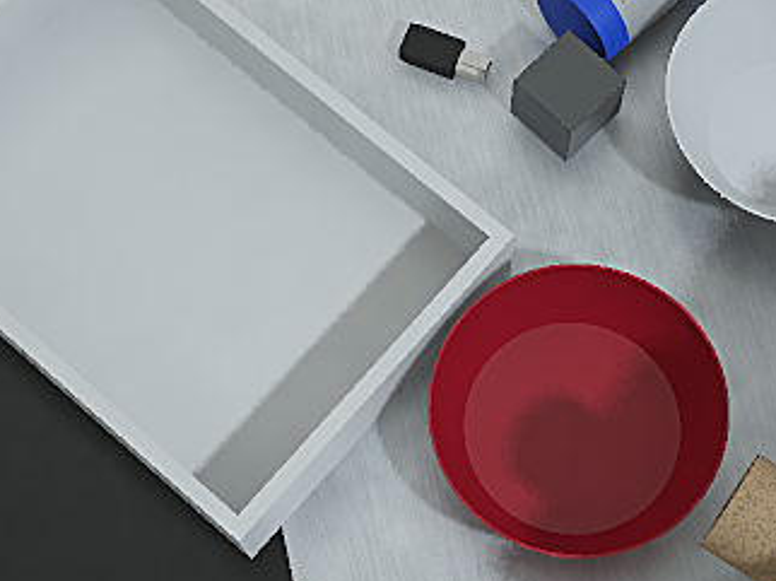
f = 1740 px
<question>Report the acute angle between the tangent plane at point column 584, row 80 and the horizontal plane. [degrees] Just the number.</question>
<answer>0</answer>
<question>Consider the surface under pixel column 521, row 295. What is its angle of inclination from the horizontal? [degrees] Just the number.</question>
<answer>71</answer>
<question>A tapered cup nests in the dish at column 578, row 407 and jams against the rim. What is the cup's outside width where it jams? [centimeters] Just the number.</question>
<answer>13</answer>
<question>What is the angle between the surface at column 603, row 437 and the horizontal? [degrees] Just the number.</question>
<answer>0</answer>
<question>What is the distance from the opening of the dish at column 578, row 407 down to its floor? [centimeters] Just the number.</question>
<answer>4</answer>
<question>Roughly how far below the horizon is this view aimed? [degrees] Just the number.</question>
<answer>73</answer>
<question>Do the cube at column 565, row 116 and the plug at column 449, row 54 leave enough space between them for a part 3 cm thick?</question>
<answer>no</answer>
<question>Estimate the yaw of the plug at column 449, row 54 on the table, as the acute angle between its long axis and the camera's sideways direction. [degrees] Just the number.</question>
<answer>22</answer>
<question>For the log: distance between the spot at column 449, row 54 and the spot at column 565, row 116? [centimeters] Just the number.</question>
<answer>8</answer>
